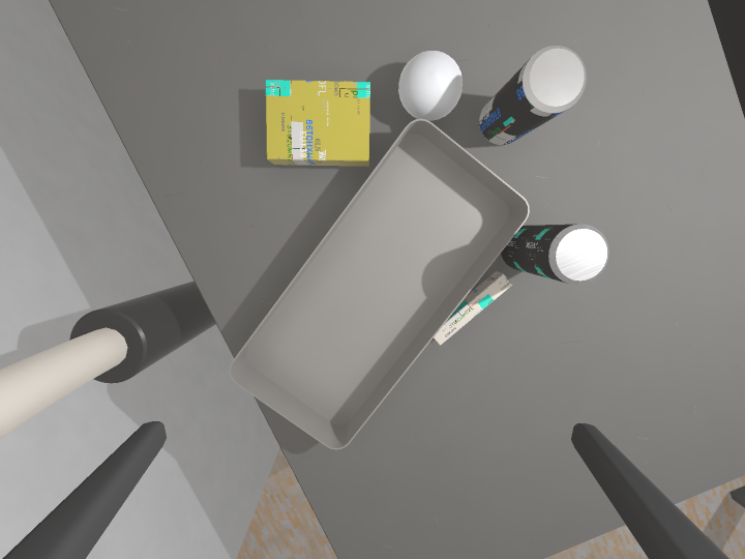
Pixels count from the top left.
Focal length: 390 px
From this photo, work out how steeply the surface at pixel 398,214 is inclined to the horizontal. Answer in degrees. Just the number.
0
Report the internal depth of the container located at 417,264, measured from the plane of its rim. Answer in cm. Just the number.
5
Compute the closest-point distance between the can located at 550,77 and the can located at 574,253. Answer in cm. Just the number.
9
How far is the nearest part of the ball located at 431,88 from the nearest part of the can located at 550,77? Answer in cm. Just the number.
3
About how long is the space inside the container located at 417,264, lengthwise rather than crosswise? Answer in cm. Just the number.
34
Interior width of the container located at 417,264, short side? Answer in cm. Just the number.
16
